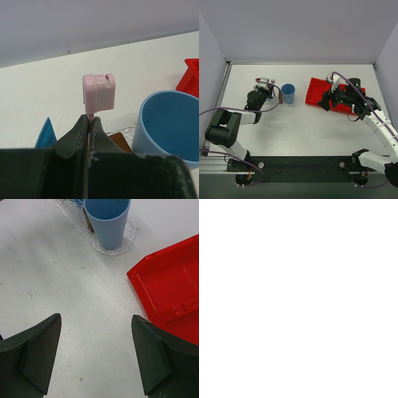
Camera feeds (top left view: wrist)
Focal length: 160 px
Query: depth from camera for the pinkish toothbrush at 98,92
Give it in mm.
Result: 113 mm
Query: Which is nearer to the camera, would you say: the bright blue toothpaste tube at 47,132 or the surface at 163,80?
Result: the bright blue toothpaste tube at 47,132
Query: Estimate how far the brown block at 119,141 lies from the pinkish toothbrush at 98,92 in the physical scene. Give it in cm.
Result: 10.9 cm
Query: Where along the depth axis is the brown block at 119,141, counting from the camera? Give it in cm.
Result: 20.3 cm
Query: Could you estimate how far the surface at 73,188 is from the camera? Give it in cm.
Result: 6.1 cm
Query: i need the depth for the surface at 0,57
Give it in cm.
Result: 42.6 cm
